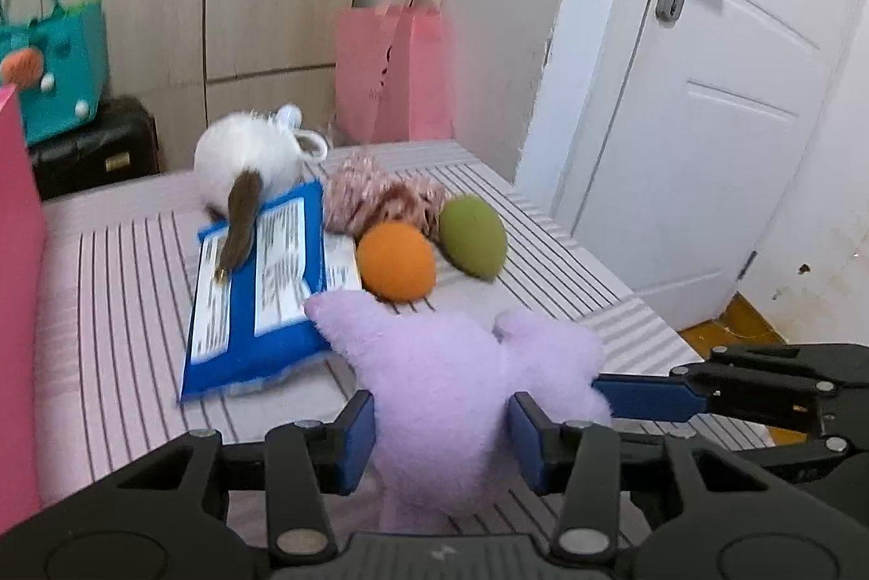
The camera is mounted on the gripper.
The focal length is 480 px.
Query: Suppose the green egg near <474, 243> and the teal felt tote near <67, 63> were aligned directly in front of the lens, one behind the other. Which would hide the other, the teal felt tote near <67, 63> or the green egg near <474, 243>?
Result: The green egg
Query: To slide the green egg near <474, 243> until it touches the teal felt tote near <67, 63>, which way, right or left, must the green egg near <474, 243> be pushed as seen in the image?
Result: Left
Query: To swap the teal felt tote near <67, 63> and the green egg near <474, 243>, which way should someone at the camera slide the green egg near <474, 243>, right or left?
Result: Left
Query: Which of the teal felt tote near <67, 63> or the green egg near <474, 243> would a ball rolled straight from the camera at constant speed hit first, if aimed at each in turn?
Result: The green egg
